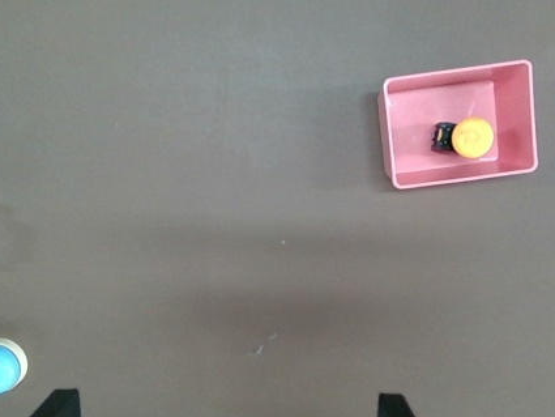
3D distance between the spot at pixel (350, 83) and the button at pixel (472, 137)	14.9 cm.
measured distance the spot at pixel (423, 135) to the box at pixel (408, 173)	4.5 cm.
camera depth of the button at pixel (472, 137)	48.3 cm.
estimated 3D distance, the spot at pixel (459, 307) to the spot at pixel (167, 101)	41.1 cm.
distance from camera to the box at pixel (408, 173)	56.8 cm.
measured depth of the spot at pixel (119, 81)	56.2 cm.
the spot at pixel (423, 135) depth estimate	56.7 cm.
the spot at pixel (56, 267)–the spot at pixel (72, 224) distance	5.6 cm.
